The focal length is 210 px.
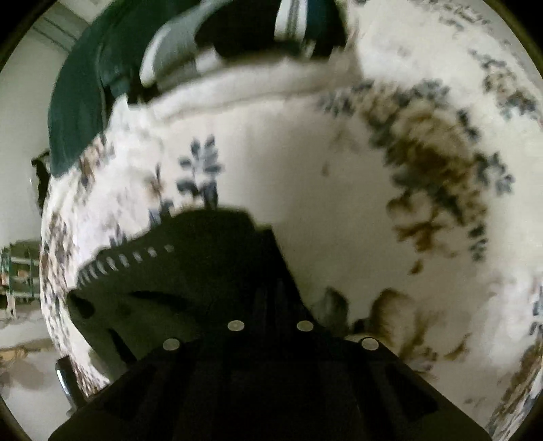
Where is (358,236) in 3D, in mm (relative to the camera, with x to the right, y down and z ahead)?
(69, 6, 152)

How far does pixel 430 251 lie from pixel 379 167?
83mm

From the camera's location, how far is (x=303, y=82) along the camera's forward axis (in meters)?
0.19

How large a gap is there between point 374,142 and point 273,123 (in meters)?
0.10

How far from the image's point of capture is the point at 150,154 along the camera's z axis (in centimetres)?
24.0

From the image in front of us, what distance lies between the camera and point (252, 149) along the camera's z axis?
0.636 ft

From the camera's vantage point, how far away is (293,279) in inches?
6.41

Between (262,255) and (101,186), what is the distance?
313mm

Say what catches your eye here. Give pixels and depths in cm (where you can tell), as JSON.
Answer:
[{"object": "light-striped waistband", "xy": [118, 263]}, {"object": "dark garment", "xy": [146, 288]}, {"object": "floral blanket", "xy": [305, 189], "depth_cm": 17.1}, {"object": "floor", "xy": [24, 366]}]

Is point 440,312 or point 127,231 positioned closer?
point 440,312

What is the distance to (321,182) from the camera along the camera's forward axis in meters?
0.17

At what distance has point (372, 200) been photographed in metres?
0.15

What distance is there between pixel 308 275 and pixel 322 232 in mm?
36

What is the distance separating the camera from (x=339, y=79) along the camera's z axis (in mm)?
175

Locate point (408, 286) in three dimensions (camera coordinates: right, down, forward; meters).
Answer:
(0.109, 0.045, 0.135)

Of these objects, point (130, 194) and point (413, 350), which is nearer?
point (413, 350)

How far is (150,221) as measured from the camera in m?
0.22
